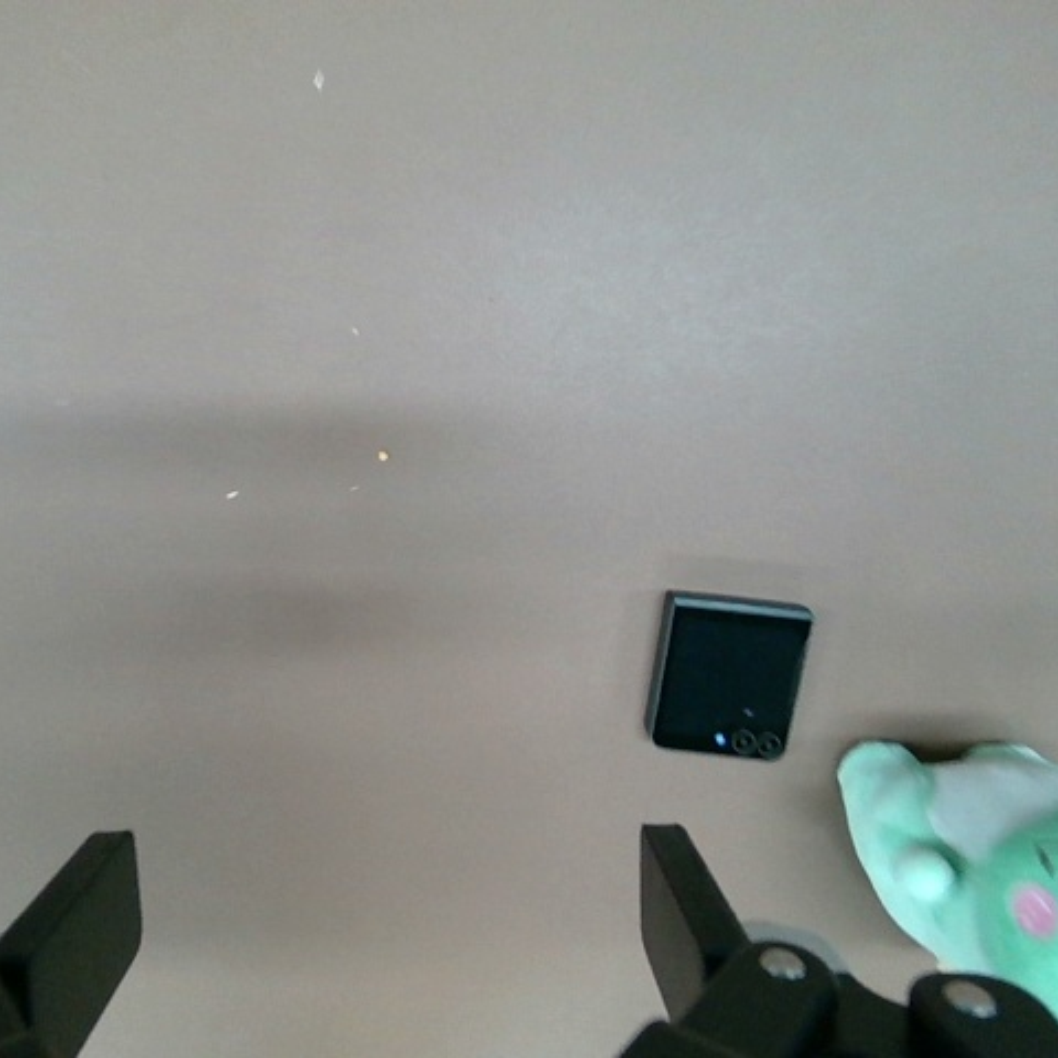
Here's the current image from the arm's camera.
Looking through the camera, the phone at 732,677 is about 43.6 cm away.
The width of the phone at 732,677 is 7.4 cm.
